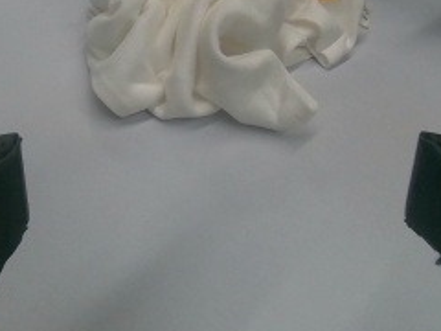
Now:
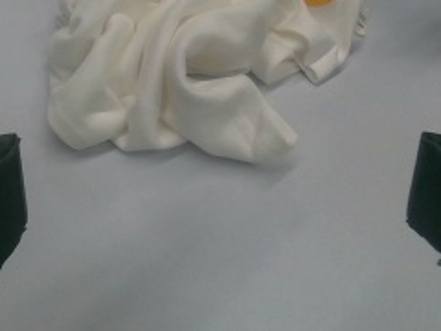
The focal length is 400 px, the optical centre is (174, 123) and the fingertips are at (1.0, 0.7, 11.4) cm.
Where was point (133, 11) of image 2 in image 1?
out of view
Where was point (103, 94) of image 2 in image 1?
[143, 67]
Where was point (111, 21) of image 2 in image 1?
[148, 3]
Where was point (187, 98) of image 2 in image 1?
[221, 66]
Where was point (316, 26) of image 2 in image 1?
[327, 15]
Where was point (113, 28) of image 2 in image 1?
[150, 9]
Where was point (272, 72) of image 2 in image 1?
[288, 56]
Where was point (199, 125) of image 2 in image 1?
[231, 93]
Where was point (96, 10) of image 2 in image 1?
out of view
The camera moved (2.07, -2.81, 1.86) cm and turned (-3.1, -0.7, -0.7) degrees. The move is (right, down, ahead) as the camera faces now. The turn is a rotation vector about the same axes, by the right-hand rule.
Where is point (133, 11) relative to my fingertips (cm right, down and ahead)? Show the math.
Same point in image 1: out of view, so can't triangulate
Estimated depth ≈ 21.8 cm
Right of the camera = (x - centre x) × depth / focal length = (133 - 174) × 21.8 / 400 = -2.2 cm
Down from the camera = (y - centre y) × depth / focal length = (11 - 123) × 21.8 / 400 = -6.1 cm
From the fingertips = (right, down, depth) - fingertips = (-2.2, -6.1, 21.8) - (1.0, 0.7, 11.4) = (-3.2, -6.8, 10.4) cm
Between the fingers? no
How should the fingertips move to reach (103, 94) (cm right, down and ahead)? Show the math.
Same point in image 1: (143, 67)
Lens distortion: small
Without the rotation = (143, 67) rotated by (3.1, 0.7, 0.7) degrees = (148, 44)
Disparity in y = 44 - 94 = -50 px
Pixels from centre = 44 - 123 = -79 px
Depth = (focal length × move down - pixels from centre × move ahead) / disparity = (400 × (-2.81) - (-79) × 1.86) / (-50) = (-1124 - (-146.94)) / (-50) = -977.06 / (-50) = 19.5 cm
Right of the camera = (x - centre x) × depth / focal length = (103 - 174) × 19.5 / 400 = -3.5 cm
Down from the camera = (y - centre y) × depth / focal length = (94 - 123) × 19.5 / 400 = -1.4 cm
From the fingertips = (right, down, depth) - fingertips = (-3.5, -1.4, 19.5) - (1.0, 0.7, 11.4) = (-4.5, -2.1, 8.1) cm
Between the fingers? no
